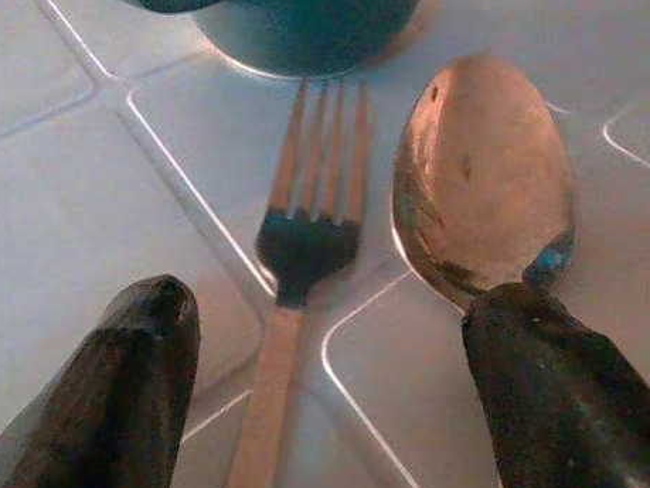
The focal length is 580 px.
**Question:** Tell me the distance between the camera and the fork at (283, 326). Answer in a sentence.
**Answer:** The distance from the camera to the fork at (283, 326) comes out to 116 mm.

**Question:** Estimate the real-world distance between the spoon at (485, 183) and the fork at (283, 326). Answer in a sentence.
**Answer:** The 3D distance between the spoon at (485, 183) and the fork at (283, 326) comes to 51 mm.

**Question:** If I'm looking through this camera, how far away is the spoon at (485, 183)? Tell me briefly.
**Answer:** The camera depth at the spoon at (485, 183) is 123 mm.

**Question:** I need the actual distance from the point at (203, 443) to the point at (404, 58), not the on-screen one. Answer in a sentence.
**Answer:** Between the point at (203, 443) and the point at (404, 58), the distance is 138 mm.

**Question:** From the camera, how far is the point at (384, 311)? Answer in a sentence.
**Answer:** Along the camera's viewing axis, the point at (384, 311) is 122 mm out.

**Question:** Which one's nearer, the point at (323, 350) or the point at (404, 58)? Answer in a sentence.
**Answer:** Of the point at (323, 350) and the point at (404, 58), the one in front from the camera's view is the point at (323, 350).

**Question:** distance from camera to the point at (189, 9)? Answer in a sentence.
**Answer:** The point at (189, 9) lies at roughly 148 mm from the camera.

